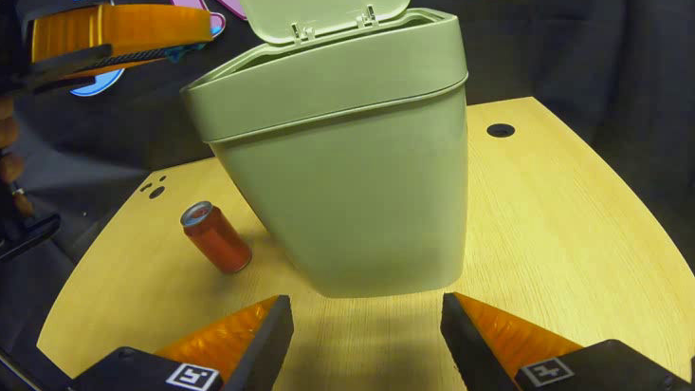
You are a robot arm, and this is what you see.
<question>distance from camera to the can seen at (217, 237)? Round it. Say it as you would aloud.</question>
<answer>thirty-seven centimetres</answer>
<question>Determine the additional camera distance of point (144, 268) over the table seen at (588, 240). Round it. Say it as you would aloud.</question>
<answer>twenty centimetres</answer>
<question>Give the 3D distance separating the can seen at (217, 237) and the table seen at (588, 240). Round it. Say it as you would aloud.</question>
<answer>forty-seven centimetres</answer>
